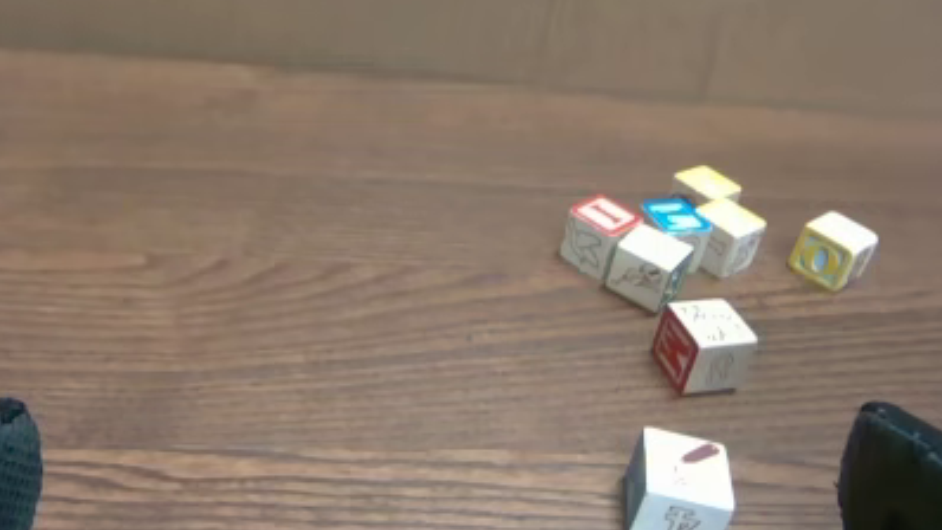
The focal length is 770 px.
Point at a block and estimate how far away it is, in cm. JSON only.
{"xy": [680, 502], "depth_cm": 26.3}
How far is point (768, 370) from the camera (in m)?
0.367
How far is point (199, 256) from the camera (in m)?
0.390
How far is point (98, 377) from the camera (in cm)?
31.2
